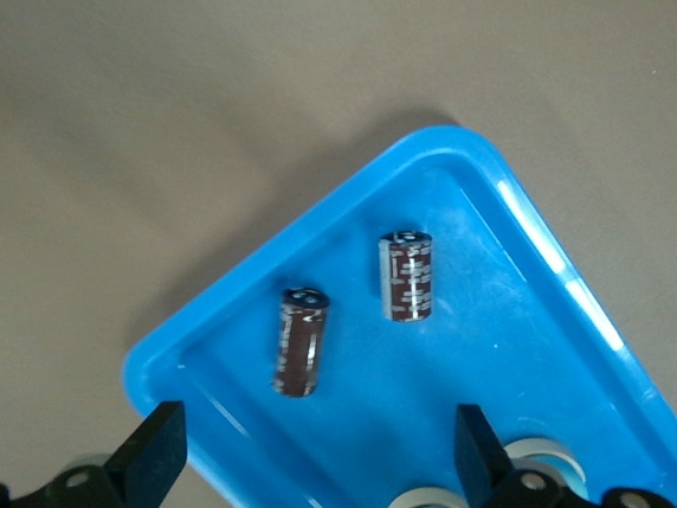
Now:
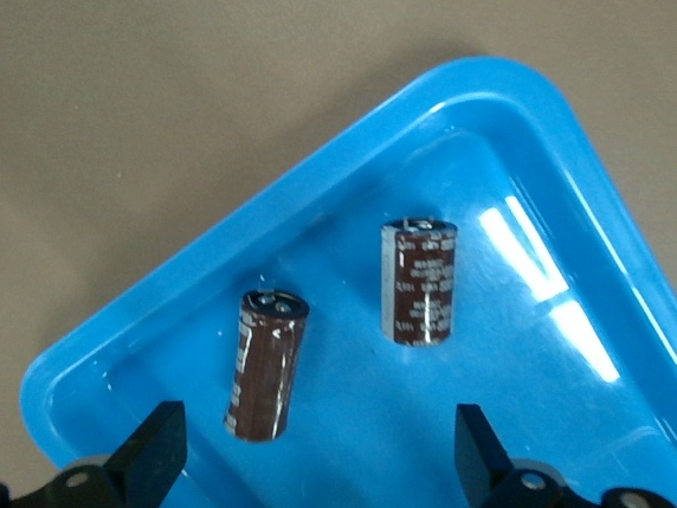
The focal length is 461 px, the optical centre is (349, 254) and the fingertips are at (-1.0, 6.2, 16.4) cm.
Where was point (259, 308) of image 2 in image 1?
[295, 301]
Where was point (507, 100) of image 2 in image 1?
[459, 152]
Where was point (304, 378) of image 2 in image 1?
[328, 350]
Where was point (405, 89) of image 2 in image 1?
[389, 149]
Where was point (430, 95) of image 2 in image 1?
[406, 152]
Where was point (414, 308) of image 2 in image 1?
[404, 296]
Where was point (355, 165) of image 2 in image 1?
[358, 200]
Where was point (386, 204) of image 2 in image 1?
[381, 222]
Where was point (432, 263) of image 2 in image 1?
[415, 264]
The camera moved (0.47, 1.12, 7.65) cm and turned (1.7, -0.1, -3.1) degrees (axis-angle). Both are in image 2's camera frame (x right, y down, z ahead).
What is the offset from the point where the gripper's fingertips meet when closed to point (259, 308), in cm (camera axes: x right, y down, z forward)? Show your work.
Same point in image 1: (295, 301)
Lens distortion: small
With the camera's turn undone = (295, 301) rotated by (-1.7, 0.1, 3.1) degrees = (293, 312)
Disparity in x = 293 - 259 = 34 px
Pixels from centre = 293 - 349 = -56 px
Depth = (focal length · move right - pixels from centre · move ahead) / disparity = (461 · 0.47 - (-56) · 7.65) / 34 = (216.67 - (-428.4)) / 34 = 645.07 / 34 = 19.0 cm
Right of the camera = (x - centre x) · depth / focal length = (259 - 349) · 19.0 / 461 = -3.7 cm
Down from the camera = (y - centre y) · depth / focal length = (308 - 254) · 19.0 / 461 = 2.2 cm
From the fingertips = (right, down, depth) - fingertips = (-3.7, 2.2, 19.0) - (-1.0, 6.2, 16.4) = (-2.7, -4.0, 2.6) cm
Would the fingertips close on that exact spot? no
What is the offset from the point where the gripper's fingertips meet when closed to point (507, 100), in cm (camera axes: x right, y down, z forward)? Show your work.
Same point in image 1: (459, 152)
Lens distortion: small
With the camera's turn undone = (459, 152) rotated by (-1.7, 0.1, 3.1) degrees = (464, 172)
Disparity in y = 172 - 100 = 72 px
Pixels from centre = 172 - 254 = -82 px
Depth = (focal length · move down - pixels from centre · move ahead) / disparity = (461 · 1.12 - (-82) · 7.65) / 72 = (516.32 - (-627.3)) / 72 = 1143.62 / 72 = 15.9 cm
Right of the camera = (x - centre x) · depth / focal length = (507 - 349) · 15.9 / 461 = 5.4 cm
Down from the camera = (y - centre y) · depth / focal length = (100 - 254) · 15.9 / 461 = -5.3 cm
From the fingertips = (right, down, depth) - fingertips = (5.4, -5.3, 15.9) - (-1.0, 6.2, 16.4) = (6.4, -11.5, -0.5) cm
Would the fingertips close on that exact spot? no
